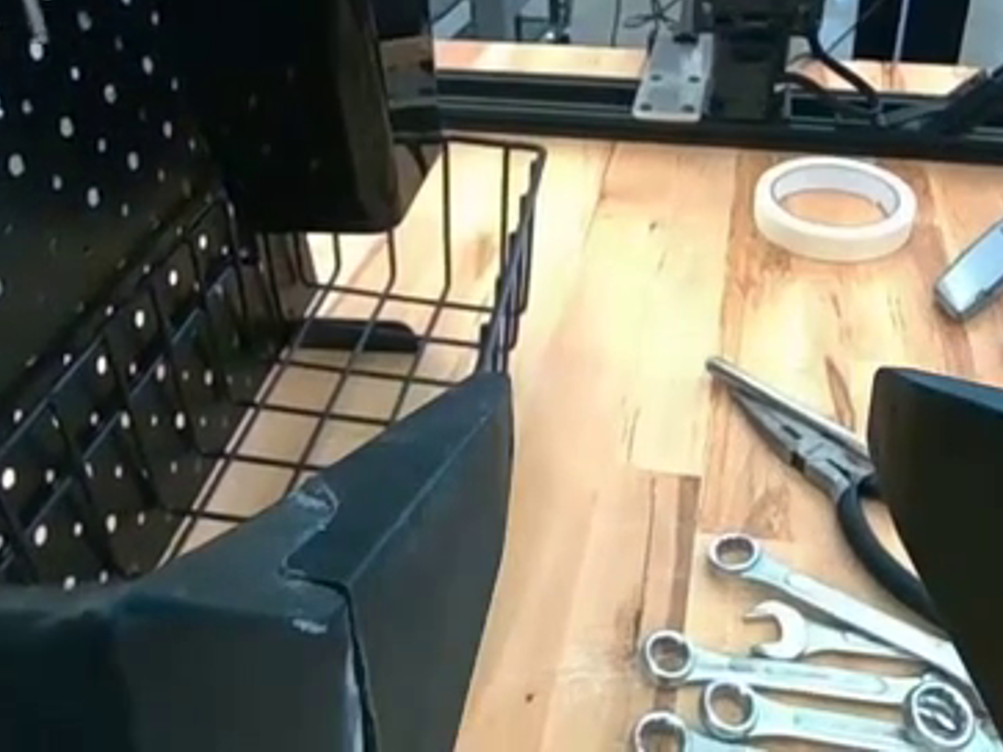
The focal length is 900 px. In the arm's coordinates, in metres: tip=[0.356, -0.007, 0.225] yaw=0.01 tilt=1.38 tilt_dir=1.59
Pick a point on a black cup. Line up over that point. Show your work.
Black cup: pixel (269, 6)
Spot straight below the gripper: below the picture
Offset right in the picture ≈ -0.121 m
Offset up in the picture ≈ 0.196 m
Picture right, in the arm's axes = (cos(yaw), sin(yaw)) = (cos(0.01), sin(0.01)) = (1.000, 0.010)
Picture up, in the arm's axes = (-sin(yaw), cos(yaw)) = (-0.010, 1.000)
Move = offset right * picture right + offset up * picture up = -0.121 * (1.000, 0.010) + 0.196 * (-0.010, 1.000) = (-0.123, 0.195) m
Goal = tip + move = (0.356, -0.007) + (-0.123, 0.195) = (0.233, 0.188) m
Distance to move = sqrt((-0.123)^2 + 0.195^2) = 0.231 m
Already lined up (within 0.02 m)? 0.231 >= 0.02, so no
